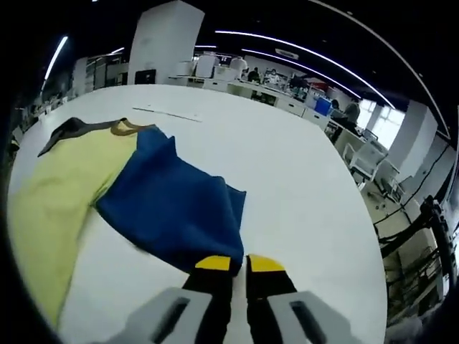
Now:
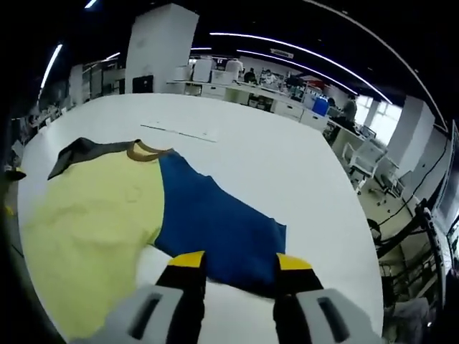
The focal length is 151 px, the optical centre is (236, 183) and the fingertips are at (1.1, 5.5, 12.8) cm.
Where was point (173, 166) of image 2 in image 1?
[150, 139]
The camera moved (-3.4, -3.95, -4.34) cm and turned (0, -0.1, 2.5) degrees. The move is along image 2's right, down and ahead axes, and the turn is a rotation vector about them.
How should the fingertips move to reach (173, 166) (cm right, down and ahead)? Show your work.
Same point in image 1: (150, 139)
Lens distortion: too large to triangulate
Depth ≈ 27.9 cm
Right of the camera ≈ -12.4 cm
Down from the camera ≈ -3.3 cm
From the fingertips = (right, down, depth) − fingertips = (-12.4, -3.3, 27.9) − (1.1, 5.5, 12.8) = (-13.5, -8.8, 15.1) cm
If I closed now, would that point be between the fingertips? no
